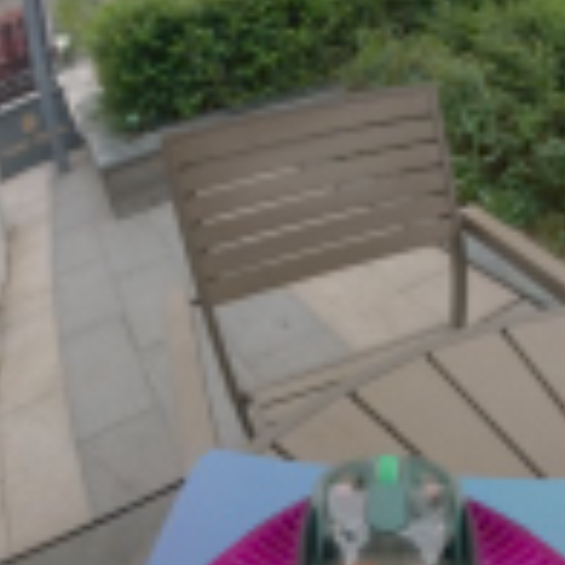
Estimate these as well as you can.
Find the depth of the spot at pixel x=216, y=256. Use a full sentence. From the lens, the spot at pixel x=216, y=256 is about 0.82 meters away.
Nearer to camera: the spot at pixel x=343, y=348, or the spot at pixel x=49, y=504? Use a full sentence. Checking the spot at pixel x=343, y=348 against the spot at pixel x=49, y=504, the one with less depth is the spot at pixel x=49, y=504.
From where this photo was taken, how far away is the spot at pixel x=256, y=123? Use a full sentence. Relative to the camera, the spot at pixel x=256, y=123 sits at a depth of 0.80 meters.
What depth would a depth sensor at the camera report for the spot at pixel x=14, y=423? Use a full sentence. In camera coordinates, the spot at pixel x=14, y=423 has a depth of 1.53 meters.
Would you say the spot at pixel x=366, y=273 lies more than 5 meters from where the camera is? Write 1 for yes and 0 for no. 0
